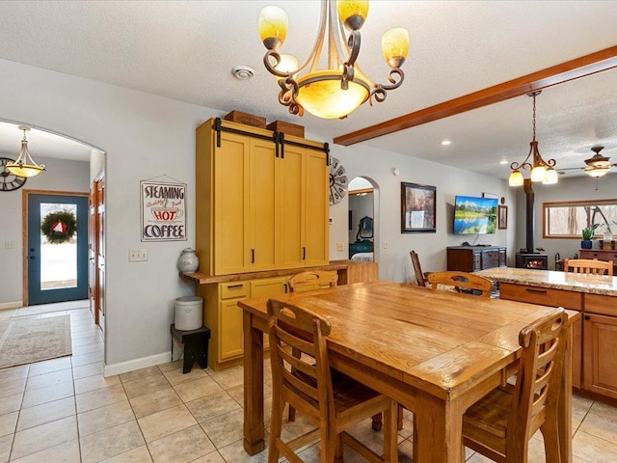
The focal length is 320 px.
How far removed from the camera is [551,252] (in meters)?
8.27

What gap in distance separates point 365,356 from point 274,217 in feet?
7.98

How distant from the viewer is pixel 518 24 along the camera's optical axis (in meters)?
2.03

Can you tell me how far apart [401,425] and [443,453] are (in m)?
1.33

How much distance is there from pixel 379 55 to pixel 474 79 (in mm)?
967

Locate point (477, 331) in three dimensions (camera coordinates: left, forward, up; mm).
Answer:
(-743, 1423, -438)

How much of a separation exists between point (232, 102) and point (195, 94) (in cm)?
38

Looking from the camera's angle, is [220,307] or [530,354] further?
[220,307]

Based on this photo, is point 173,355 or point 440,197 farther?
point 440,197

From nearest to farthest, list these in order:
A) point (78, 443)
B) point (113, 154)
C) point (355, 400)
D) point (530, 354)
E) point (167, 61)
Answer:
point (530, 354) < point (355, 400) < point (78, 443) < point (167, 61) < point (113, 154)

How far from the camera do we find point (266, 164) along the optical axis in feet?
11.1

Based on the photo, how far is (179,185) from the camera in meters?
3.29

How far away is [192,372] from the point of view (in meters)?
3.03

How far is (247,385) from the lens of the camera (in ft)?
6.33

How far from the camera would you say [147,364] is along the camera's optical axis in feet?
10.3

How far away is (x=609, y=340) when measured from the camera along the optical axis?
237 cm

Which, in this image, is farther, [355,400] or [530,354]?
[355,400]

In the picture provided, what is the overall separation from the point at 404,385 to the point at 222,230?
235 cm

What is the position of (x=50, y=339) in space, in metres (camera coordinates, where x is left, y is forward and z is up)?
(3.15, 3.95, -1.31)

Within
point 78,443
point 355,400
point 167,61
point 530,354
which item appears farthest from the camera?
point 167,61

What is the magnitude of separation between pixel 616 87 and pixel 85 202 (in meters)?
7.71

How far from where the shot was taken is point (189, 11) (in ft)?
6.33

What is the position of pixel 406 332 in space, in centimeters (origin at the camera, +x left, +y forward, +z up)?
(-43, 142, -44)
